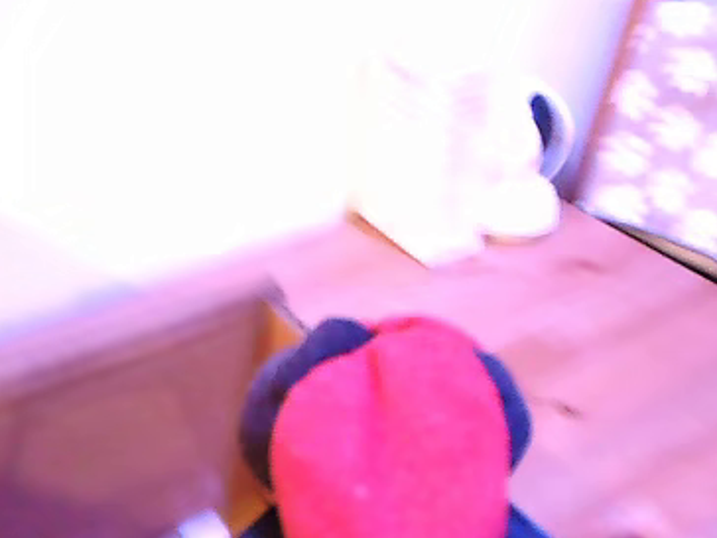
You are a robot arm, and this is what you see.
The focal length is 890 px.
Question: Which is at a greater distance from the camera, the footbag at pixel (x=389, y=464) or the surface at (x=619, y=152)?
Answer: surface at (x=619, y=152)

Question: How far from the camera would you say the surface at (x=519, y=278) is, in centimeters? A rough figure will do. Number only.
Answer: 71

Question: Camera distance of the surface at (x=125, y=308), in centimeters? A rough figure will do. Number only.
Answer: 57

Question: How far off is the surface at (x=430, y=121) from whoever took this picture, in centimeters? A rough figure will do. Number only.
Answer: 62

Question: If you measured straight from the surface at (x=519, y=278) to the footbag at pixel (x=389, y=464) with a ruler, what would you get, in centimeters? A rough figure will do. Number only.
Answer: 63

